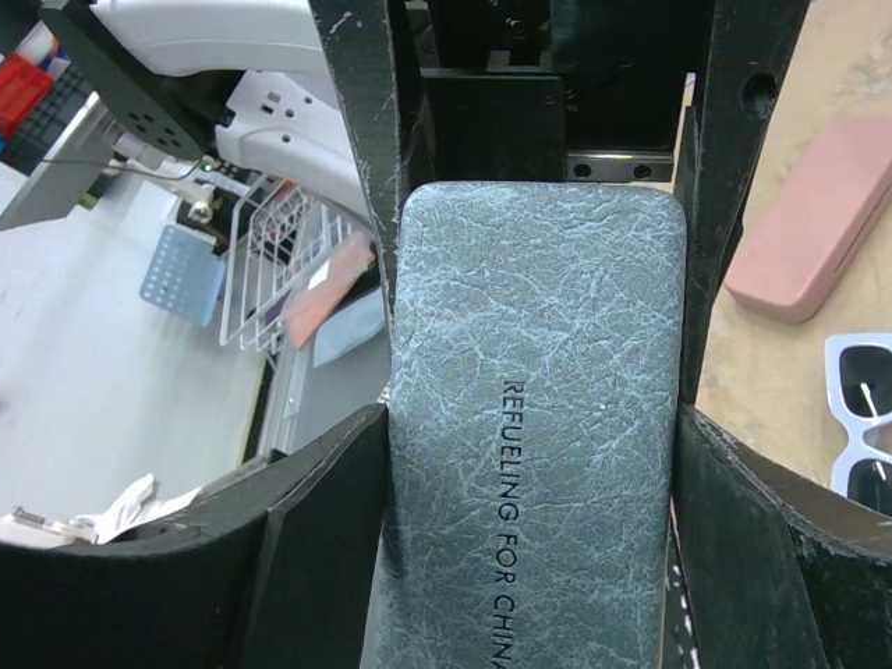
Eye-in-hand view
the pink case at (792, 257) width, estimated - 72 mm
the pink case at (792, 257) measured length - 167 mm
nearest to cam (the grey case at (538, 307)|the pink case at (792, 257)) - The grey case
